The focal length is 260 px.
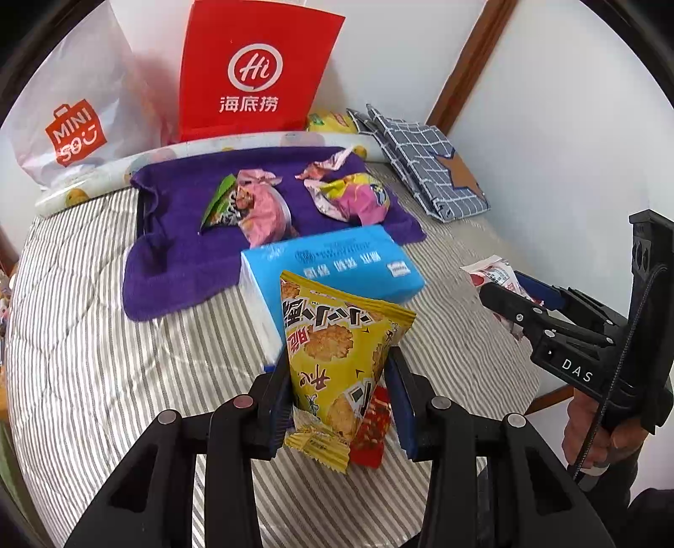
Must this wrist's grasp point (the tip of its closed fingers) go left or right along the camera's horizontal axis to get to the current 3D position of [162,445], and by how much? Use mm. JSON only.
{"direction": "left", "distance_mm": 49}

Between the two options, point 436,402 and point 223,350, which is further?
point 223,350

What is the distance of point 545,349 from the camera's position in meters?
0.107

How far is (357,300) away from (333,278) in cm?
9.4

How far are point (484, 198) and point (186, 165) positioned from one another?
0.624m

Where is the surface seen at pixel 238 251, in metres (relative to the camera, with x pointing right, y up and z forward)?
(-0.111, 0.038, 0.260)

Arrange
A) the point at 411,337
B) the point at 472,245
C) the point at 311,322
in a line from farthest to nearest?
1. the point at 472,245
2. the point at 411,337
3. the point at 311,322

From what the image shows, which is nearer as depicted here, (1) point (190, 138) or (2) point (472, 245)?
(1) point (190, 138)

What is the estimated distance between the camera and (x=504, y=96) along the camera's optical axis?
17.90 inches

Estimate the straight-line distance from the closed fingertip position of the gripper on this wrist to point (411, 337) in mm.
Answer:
163

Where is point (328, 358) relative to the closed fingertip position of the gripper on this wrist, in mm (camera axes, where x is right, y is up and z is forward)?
(-5, 7, -33)

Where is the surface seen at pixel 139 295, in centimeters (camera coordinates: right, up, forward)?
(-17.5, -0.7, 17.4)

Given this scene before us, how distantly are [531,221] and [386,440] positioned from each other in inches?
25.28

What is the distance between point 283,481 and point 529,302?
221 millimetres

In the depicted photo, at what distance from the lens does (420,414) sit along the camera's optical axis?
6.9 centimetres

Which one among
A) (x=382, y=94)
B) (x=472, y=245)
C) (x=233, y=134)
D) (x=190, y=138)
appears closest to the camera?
(x=190, y=138)

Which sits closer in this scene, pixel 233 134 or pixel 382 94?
pixel 233 134

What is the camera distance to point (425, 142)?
1.789 ft

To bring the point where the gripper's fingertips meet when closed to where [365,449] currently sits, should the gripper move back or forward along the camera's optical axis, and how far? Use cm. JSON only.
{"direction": "forward", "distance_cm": 5.0}

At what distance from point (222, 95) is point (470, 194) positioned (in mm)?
535

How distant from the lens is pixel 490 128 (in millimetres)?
536

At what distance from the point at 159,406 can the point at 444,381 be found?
27.9 centimetres

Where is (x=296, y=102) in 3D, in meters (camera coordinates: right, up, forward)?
(-0.077, 0.309, 0.351)

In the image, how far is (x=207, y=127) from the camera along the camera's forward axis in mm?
315

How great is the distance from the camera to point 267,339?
0.661ft

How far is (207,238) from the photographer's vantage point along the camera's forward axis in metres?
0.256

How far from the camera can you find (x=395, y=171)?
1.652 ft
